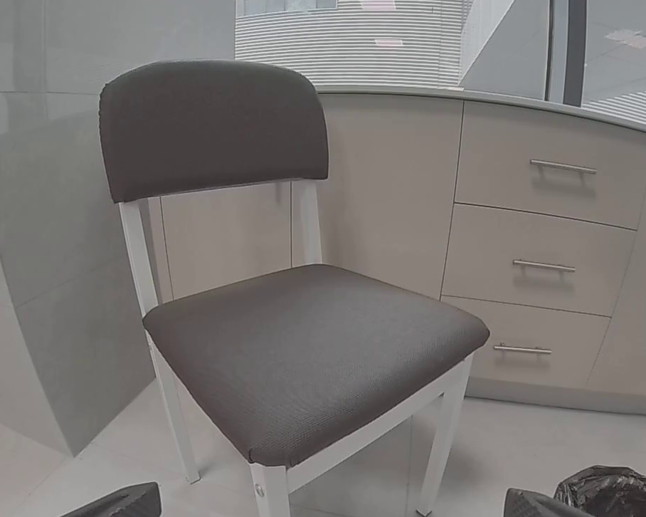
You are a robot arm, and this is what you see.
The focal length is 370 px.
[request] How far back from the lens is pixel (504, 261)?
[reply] 80.7 cm.
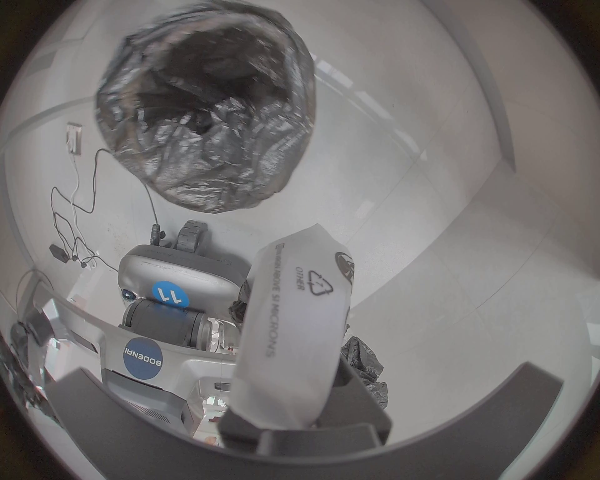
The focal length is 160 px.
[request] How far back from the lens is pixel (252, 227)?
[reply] 53.7 cm.
